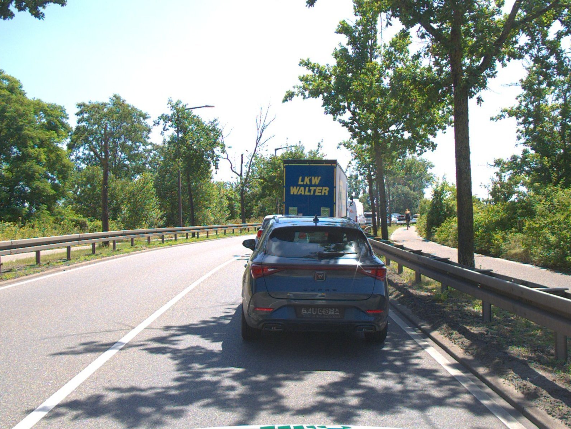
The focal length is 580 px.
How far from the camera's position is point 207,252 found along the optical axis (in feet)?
71.9

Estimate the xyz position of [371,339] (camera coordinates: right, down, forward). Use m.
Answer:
(0.89, 1.23, 5.96)

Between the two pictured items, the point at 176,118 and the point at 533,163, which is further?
the point at 176,118

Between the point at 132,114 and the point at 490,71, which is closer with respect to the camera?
the point at 490,71

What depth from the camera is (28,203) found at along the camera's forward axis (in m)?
36.6

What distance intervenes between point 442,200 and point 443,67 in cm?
2097

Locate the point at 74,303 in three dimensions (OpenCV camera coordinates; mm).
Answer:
(-3511, 1413, 9542)

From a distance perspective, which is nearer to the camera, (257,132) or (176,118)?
(176,118)

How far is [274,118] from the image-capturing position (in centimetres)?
4693

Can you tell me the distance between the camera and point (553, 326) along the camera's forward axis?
511 centimetres

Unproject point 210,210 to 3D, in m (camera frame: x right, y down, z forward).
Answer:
(-6.95, -0.39, 53.16)

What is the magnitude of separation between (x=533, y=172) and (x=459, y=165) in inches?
487

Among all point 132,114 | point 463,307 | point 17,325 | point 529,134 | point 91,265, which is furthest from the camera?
point 132,114

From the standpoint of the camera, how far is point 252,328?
6.03m

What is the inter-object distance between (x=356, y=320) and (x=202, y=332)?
91.3 inches

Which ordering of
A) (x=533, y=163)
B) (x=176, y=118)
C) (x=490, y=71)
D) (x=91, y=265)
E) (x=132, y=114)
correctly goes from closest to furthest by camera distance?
(x=490, y=71), (x=91, y=265), (x=533, y=163), (x=176, y=118), (x=132, y=114)

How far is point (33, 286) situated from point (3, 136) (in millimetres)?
27705

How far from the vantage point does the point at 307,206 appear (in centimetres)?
2770

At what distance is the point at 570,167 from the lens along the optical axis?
19614 millimetres

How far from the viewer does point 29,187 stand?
37.7 metres

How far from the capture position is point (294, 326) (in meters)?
5.98

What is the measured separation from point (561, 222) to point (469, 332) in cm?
869

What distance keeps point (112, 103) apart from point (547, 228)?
169 ft
